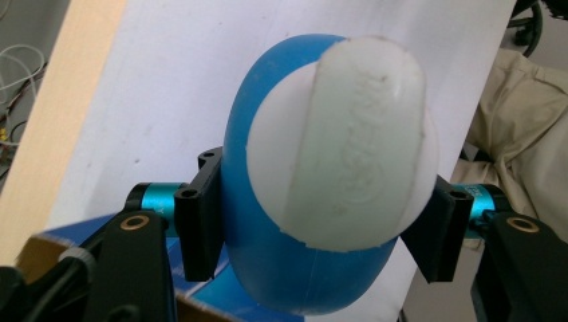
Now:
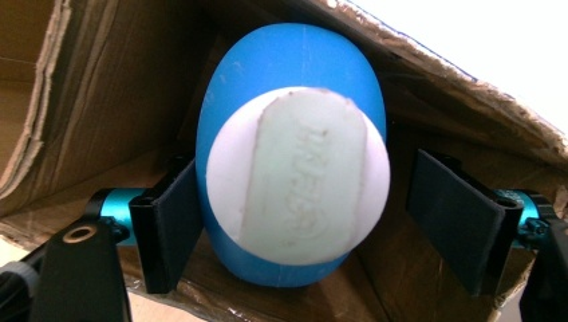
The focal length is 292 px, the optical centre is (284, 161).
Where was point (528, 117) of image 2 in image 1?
out of view
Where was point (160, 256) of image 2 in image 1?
on the gripper
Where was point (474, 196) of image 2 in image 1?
on the gripper
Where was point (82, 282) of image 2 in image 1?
on the gripper
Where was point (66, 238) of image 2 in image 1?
on the gripper
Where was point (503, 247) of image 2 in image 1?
on the gripper
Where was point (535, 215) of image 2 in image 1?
on the gripper
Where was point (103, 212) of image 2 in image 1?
on the gripper
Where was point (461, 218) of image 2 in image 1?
on the gripper
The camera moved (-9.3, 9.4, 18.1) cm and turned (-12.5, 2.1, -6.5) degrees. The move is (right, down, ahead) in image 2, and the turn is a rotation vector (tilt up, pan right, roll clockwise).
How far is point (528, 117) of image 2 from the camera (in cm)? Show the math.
Same point in image 1: out of view, so can't triangulate
Estimated depth ≈ 7.6 cm
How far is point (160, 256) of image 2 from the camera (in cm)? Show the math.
Same point in image 1: it moves with the camera, so can't triangulate
Estimated depth ≈ 7.0 cm
